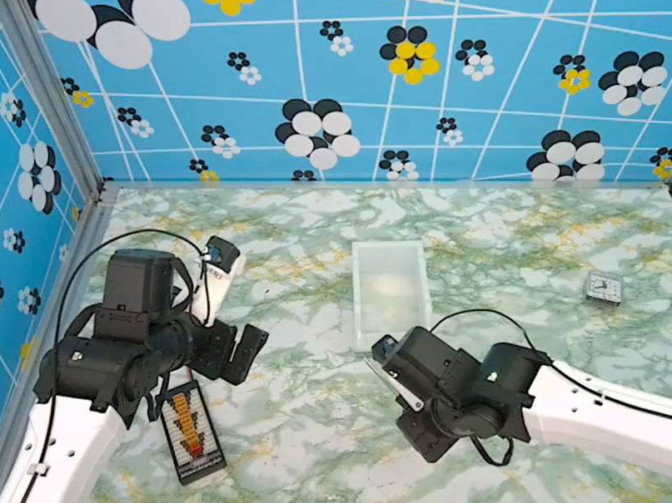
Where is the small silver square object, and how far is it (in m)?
(604, 287), 1.042 m
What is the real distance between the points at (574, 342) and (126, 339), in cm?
72.9
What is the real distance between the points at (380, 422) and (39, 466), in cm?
55.2
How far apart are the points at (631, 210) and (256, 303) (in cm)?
73.5
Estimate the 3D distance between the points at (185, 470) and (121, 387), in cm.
41.2
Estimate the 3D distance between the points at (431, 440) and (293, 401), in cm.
28.8
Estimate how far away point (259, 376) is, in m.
0.967
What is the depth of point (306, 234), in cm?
115.2
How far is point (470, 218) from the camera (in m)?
1.173
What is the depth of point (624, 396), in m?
0.509
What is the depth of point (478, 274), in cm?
109.0
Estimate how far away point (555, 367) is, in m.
0.556
